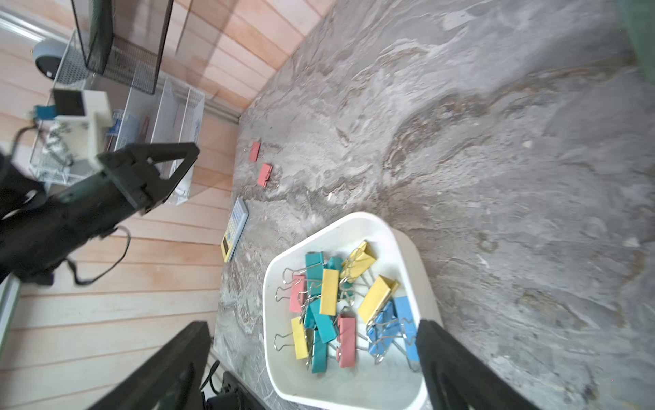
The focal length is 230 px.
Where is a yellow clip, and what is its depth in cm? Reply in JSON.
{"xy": [383, 288], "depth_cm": 24.8}
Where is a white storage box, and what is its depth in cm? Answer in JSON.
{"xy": [365, 386], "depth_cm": 26.7}
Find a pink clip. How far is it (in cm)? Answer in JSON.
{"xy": [346, 323], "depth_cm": 28.7}
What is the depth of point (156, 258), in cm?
69.1
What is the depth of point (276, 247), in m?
0.485
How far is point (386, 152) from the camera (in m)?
0.307
